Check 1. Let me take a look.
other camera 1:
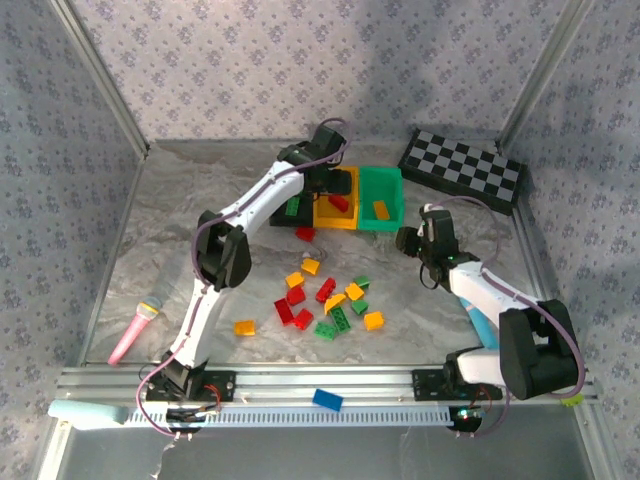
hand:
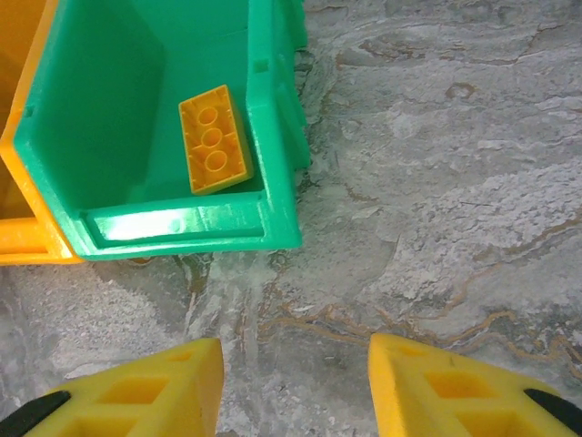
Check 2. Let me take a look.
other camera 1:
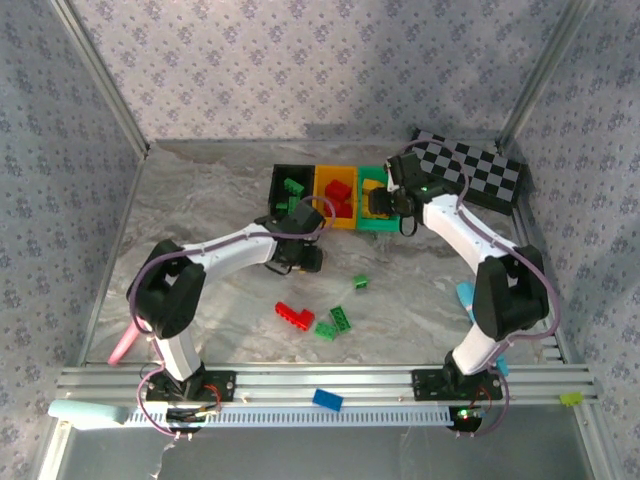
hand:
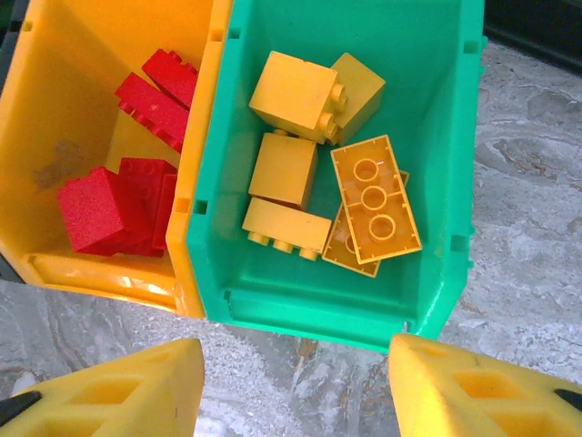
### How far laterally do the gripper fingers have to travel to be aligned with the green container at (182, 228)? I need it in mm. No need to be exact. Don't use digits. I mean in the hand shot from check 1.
fifty-three millimetres to the left

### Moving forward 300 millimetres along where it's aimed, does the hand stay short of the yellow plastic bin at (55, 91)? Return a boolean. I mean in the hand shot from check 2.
false

